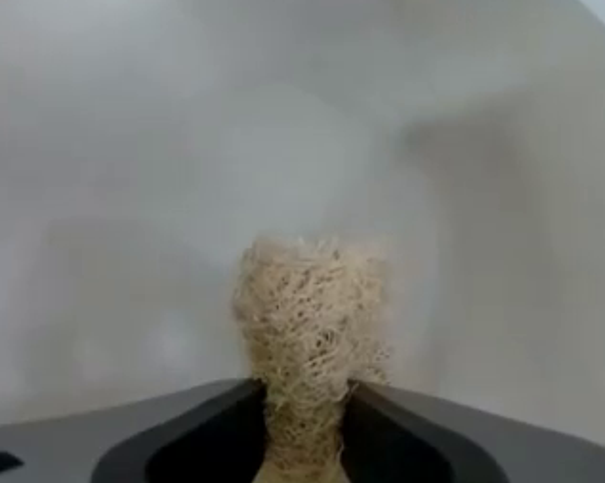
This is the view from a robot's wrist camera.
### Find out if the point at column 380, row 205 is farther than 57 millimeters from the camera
Yes.

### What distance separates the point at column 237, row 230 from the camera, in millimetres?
About 127 millimeters.

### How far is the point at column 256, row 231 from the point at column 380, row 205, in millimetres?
About 57 millimeters.

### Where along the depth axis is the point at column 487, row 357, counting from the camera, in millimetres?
About 116 millimeters.

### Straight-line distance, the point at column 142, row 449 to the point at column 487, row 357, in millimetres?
About 139 millimeters.

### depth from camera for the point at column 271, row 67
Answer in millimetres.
About 136 millimeters.

